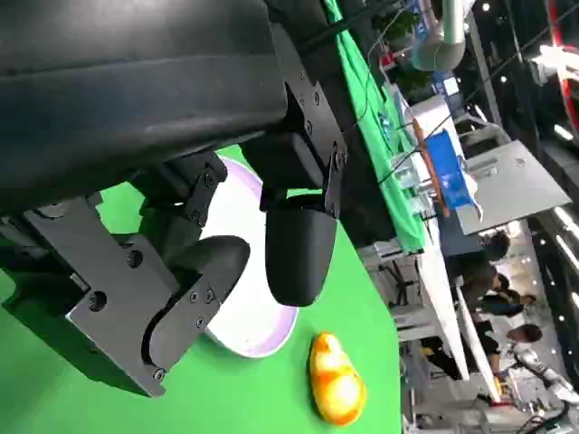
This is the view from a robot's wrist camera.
### How long would a straight line from the plate at pixel [263, 339] to the spot at pixel [218, 397] be? (Unit: feet)
0.3 feet

### how far past the spot at pixel [218, 397] is the spot at pixel [365, 221], depth-wise
(Unit: feet)
2.6 feet

### Guess how far the plate at pixel [263, 339] is from the lens. (Unit: feet)
1.2 feet

### Could you figure out which of the spot at pixel [508, 13] and the spot at pixel [525, 407] is farther away?
the spot at pixel [508, 13]

### Who is nearer to the camera, the spot at pixel [536, 78] or the spot at pixel [426, 112]?
the spot at pixel [426, 112]

### Need depth of the spot at pixel [524, 410] from the camera. (Unit: feet)
7.7 feet

